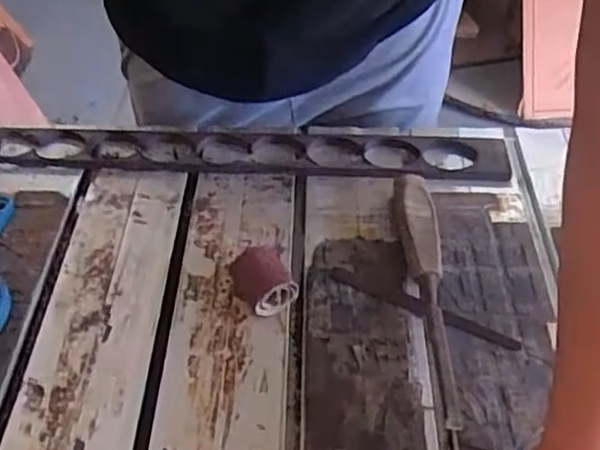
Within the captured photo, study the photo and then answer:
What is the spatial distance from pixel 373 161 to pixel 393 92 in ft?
0.434

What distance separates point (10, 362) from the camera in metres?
0.483

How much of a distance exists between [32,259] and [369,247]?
0.915ft

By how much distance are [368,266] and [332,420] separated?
5.32 inches

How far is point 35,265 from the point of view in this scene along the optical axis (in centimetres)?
54.1

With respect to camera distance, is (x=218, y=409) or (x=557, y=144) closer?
(x=218, y=409)

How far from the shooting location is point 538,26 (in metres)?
1.763

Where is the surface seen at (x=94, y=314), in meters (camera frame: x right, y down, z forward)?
(-0.159, 0.069, 0.510)

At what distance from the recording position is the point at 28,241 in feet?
1.827

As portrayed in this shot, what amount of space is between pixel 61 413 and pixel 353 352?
0.209 m

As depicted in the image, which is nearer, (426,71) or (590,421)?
(590,421)

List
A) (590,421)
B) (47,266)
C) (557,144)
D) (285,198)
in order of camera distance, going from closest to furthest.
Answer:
(590,421), (47,266), (285,198), (557,144)

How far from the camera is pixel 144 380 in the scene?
47.4 centimetres

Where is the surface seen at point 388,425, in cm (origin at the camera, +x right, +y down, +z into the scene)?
(5.8, 13.3, 44.9)

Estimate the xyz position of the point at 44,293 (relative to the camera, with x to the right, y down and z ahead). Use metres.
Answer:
(-0.206, 0.055, 0.530)

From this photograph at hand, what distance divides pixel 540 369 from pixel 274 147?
30.4 cm

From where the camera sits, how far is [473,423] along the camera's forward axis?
449 mm

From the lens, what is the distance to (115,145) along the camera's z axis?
0.642 m

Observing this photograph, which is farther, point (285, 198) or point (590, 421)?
point (285, 198)

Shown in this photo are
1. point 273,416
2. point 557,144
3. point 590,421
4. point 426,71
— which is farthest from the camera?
point 426,71

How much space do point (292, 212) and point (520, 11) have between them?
4.945ft

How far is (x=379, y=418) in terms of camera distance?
45.1 centimetres

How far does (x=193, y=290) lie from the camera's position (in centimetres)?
52.7
